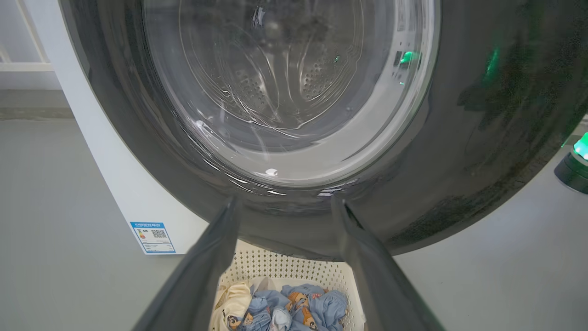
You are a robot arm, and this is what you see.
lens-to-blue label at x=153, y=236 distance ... 46.4cm
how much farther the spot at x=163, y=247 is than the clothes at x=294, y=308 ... 7.5cm
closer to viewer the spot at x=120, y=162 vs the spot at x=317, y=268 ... the spot at x=120, y=162
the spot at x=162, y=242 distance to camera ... 47.7cm
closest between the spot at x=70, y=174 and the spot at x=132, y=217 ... the spot at x=132, y=217
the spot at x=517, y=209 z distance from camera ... 76.9cm
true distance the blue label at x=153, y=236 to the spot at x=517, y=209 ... 111.6cm
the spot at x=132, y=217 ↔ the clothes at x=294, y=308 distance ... 34.9cm
